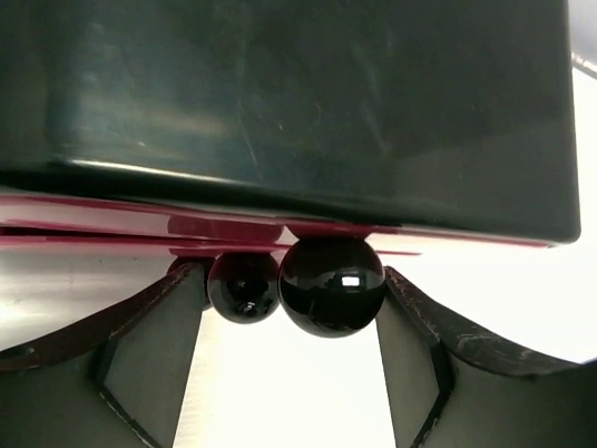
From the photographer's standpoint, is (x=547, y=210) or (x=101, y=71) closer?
(x=101, y=71)

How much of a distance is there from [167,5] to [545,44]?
0.412ft

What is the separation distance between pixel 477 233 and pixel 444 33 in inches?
2.15

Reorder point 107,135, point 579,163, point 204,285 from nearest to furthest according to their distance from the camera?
point 107,135
point 204,285
point 579,163

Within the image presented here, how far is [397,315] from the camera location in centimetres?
11.2

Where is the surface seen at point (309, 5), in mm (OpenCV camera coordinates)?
(2, -47, 93)

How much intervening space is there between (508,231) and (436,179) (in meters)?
0.035

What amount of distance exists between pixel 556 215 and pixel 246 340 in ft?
0.636

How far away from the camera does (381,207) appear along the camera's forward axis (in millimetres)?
97

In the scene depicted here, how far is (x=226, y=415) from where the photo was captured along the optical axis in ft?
0.862

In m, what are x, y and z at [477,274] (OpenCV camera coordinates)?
(0.165, 0.047, 0.401)

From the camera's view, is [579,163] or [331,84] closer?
[331,84]

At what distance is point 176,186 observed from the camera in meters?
0.075

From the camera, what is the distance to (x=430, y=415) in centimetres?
8.2

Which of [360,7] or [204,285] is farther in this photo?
[204,285]

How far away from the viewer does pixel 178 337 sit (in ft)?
0.396

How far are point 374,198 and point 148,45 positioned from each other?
54 millimetres

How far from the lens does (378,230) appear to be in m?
0.107

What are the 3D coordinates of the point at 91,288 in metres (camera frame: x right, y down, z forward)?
(-0.109, 0.034, 0.231)

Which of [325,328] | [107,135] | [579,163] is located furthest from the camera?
[579,163]

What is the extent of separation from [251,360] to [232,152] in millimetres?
219

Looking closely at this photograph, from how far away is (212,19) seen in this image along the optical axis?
0.082m

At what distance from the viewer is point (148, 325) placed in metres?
0.098
